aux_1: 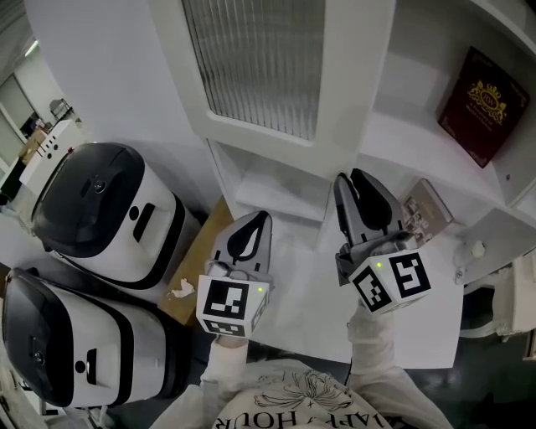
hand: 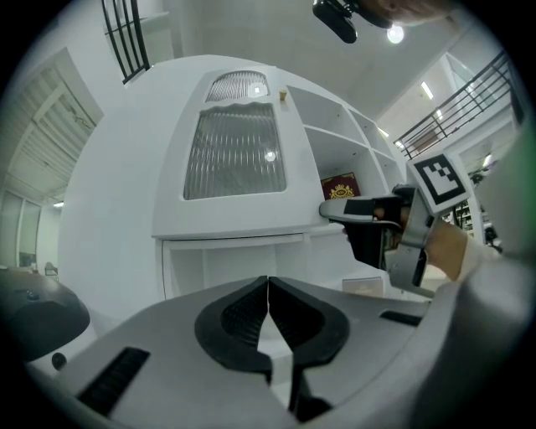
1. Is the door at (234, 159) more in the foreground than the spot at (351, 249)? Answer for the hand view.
yep
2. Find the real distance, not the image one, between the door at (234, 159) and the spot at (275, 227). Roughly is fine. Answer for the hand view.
Close to 16 cm.
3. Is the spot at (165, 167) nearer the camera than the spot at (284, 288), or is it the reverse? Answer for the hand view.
Closer: the spot at (284, 288)
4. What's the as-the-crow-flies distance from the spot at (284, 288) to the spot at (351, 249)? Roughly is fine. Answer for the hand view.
Around 65 cm.
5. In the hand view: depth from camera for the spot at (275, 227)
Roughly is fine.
Approximately 19 cm.
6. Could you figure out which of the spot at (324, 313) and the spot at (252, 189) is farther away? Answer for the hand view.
The spot at (252, 189) is the more distant one.
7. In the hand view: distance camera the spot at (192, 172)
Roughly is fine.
Roughly 22 cm from the viewpoint.
